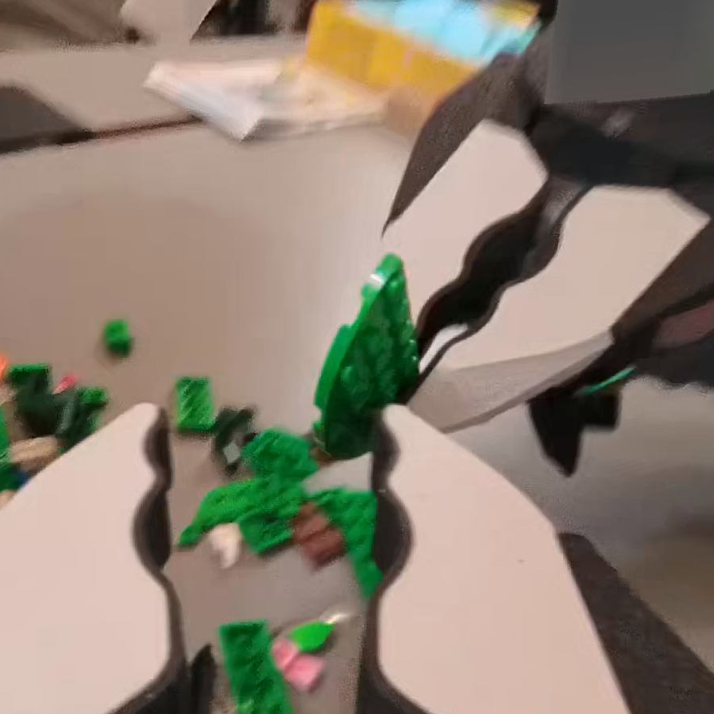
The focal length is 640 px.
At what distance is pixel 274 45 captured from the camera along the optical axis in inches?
30.99

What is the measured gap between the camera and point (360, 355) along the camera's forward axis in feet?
0.424

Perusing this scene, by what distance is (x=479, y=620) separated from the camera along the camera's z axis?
0.077m

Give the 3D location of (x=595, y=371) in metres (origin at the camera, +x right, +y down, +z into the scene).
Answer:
(0.059, 0.006, 0.176)

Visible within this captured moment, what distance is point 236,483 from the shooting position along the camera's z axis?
0.787 ft

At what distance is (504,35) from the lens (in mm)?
776

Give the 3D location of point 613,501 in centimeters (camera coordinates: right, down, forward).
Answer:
(11.5, 6.8, 30.5)

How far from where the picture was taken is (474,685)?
69 mm

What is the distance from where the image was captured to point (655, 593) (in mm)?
265

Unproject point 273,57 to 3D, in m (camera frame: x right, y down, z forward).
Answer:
(-0.098, -0.316, 0.752)

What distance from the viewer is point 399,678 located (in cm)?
6.8

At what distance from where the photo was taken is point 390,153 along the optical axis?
0.603 metres
